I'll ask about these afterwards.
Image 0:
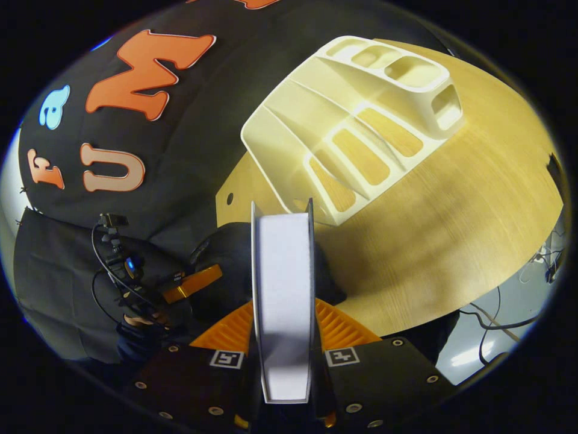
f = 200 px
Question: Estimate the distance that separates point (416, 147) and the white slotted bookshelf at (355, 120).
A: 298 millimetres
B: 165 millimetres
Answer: B

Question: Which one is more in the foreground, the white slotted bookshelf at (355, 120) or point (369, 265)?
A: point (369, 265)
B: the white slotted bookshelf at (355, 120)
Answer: A

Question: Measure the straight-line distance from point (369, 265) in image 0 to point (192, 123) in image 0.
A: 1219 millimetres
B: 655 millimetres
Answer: B

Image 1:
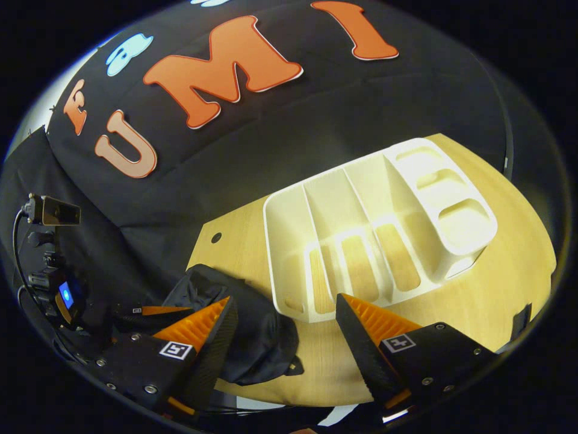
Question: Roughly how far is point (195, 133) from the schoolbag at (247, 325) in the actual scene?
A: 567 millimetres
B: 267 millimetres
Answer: A

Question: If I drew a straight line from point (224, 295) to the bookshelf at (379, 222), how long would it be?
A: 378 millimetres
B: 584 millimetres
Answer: A

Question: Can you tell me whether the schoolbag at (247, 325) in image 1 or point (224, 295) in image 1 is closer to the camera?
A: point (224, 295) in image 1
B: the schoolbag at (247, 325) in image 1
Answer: B

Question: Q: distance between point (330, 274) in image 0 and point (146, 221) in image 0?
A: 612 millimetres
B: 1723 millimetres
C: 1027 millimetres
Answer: C

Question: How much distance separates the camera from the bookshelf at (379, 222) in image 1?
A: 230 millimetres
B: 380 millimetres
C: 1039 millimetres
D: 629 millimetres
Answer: B

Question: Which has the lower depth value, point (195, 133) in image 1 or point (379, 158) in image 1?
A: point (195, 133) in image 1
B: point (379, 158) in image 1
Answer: B

